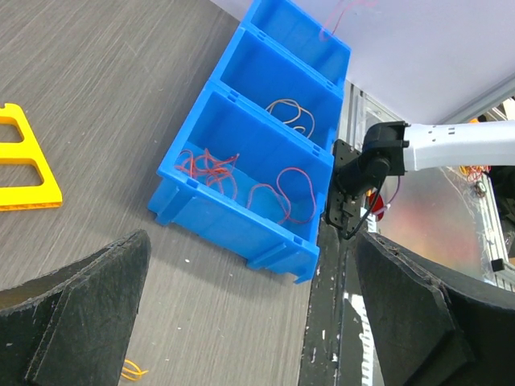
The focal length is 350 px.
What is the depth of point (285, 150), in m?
0.486
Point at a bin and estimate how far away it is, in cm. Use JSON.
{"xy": [245, 218], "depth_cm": 37.8}
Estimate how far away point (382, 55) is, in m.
0.769
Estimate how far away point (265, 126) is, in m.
0.458
